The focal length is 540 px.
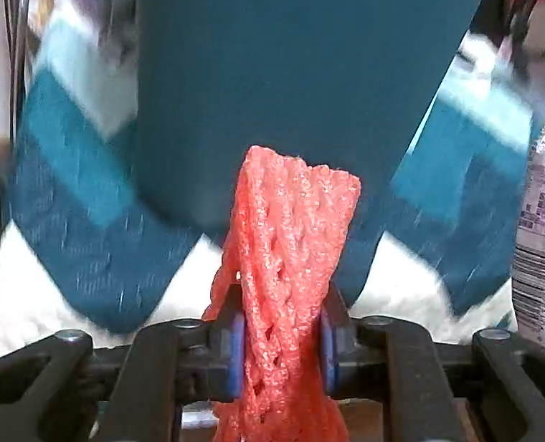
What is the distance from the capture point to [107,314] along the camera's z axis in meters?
0.359

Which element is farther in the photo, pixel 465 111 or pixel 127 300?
pixel 465 111

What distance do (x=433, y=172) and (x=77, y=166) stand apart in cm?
32.7

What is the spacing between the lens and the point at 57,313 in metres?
0.353

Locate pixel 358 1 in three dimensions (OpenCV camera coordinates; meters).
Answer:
(0.045, -0.114, 0.262)

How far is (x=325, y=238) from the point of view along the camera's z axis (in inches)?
5.24

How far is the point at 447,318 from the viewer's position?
463 mm

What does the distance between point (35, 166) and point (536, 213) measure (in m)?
0.381

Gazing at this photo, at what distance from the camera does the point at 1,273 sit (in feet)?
1.143

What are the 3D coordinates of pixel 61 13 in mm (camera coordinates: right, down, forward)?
(-252, -240, 570)

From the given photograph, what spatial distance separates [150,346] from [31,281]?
0.296 meters

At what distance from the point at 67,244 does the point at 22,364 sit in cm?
30.6

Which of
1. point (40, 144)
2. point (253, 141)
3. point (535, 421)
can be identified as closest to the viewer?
point (535, 421)

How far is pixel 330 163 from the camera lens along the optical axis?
14.30 inches

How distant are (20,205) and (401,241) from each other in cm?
30.8

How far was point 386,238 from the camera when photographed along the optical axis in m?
0.439

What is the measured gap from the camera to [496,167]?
527 millimetres

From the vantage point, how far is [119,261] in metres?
0.376

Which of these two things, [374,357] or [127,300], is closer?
[374,357]

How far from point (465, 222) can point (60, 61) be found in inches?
16.98

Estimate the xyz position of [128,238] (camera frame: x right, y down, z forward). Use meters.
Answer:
(-0.107, 0.014, 0.390)

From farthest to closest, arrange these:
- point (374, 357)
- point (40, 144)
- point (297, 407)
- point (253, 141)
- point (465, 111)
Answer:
point (465, 111) → point (40, 144) → point (253, 141) → point (297, 407) → point (374, 357)

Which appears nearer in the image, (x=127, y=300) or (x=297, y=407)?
(x=297, y=407)
